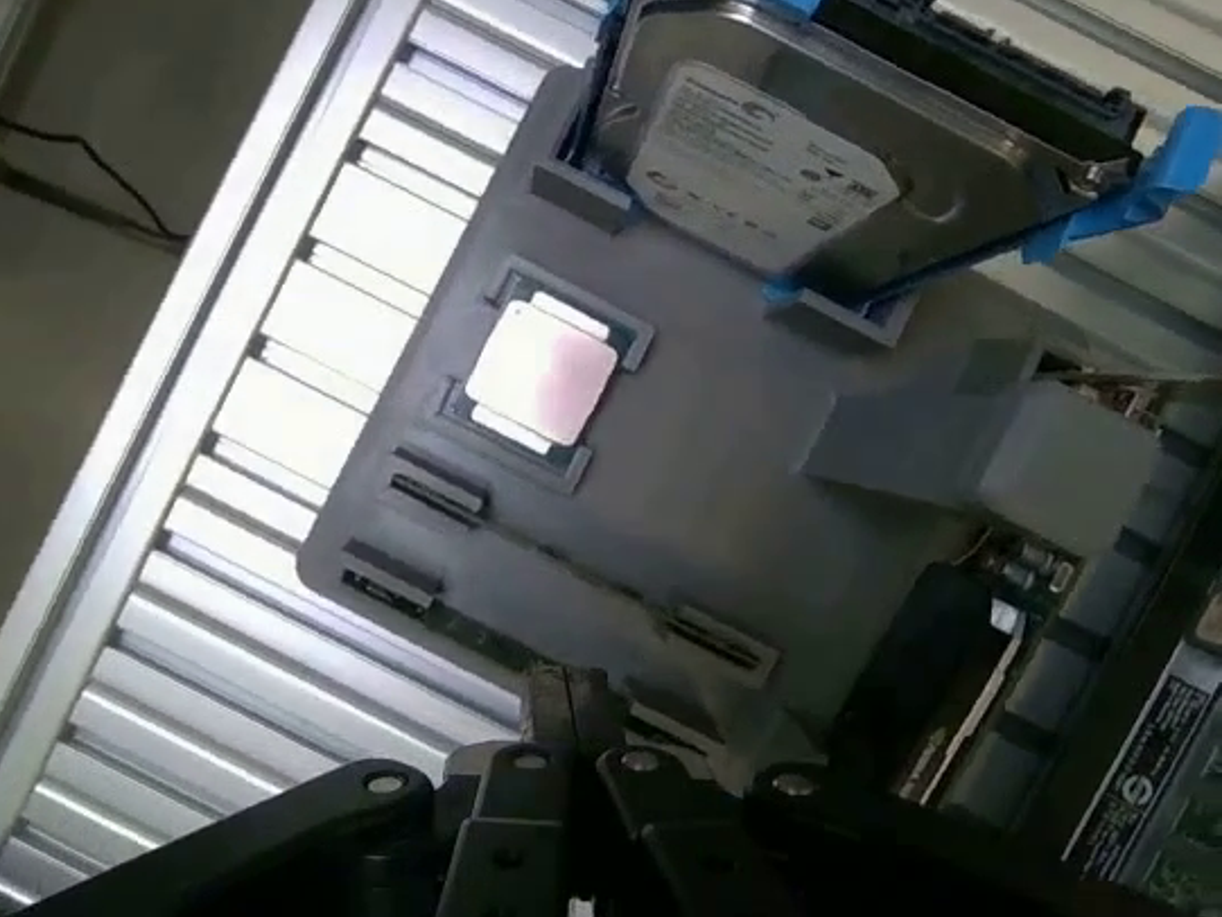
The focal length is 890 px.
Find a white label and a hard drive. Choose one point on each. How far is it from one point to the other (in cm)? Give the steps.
White label: pixel (732, 168), depth ≈ 23.3 cm
Hard drive: pixel (857, 145), depth ≈ 19.1 cm
Difference across the image ≈ 1.7 cm
Depth difference = 23.3 − 19.1 = 4.2 cm
Total distance = √(difference across the image² + depth difference²) = √(1.7² + 4.2²) = 4.5 cm
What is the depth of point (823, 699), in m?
0.311
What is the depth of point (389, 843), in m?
0.095
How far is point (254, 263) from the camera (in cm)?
32.4
